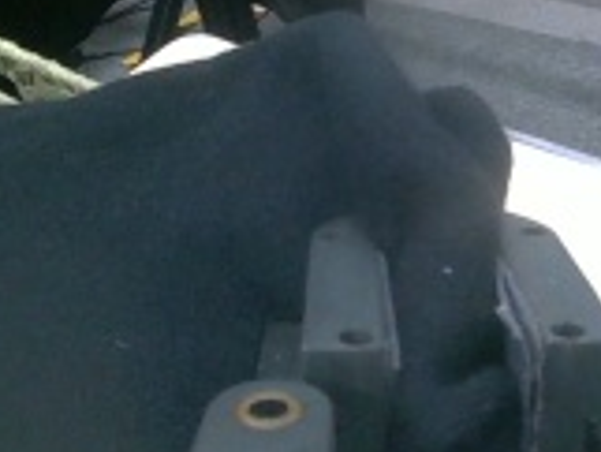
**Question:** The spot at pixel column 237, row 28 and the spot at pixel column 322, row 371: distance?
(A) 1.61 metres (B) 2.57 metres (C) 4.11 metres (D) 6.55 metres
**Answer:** A

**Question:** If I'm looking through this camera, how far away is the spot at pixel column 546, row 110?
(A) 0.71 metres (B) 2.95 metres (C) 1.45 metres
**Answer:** C

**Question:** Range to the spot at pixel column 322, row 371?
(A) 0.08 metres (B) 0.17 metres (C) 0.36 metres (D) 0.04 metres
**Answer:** A

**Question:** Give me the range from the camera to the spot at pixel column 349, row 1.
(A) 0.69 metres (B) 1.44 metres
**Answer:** B

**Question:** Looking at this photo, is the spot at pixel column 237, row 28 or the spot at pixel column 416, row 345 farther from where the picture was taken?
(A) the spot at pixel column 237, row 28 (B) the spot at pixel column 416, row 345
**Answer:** A

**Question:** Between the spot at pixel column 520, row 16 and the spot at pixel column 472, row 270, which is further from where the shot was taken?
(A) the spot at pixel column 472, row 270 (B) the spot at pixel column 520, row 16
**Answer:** B

